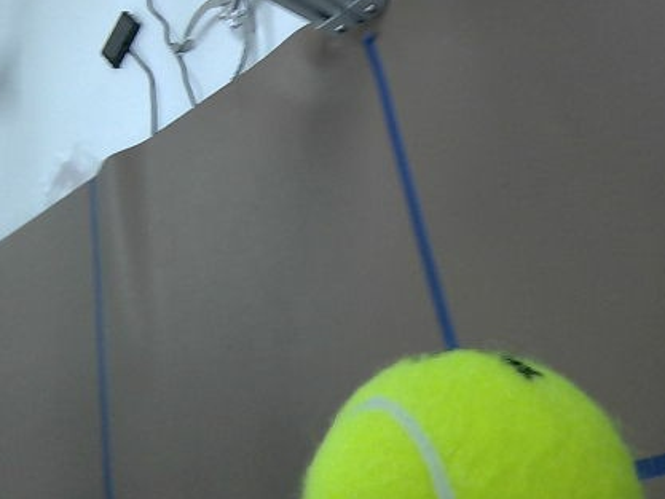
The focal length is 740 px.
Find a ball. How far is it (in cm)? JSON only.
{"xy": [460, 440], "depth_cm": 12.8}
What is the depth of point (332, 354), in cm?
55.8
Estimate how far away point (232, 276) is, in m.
0.648
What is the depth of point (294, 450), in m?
0.559
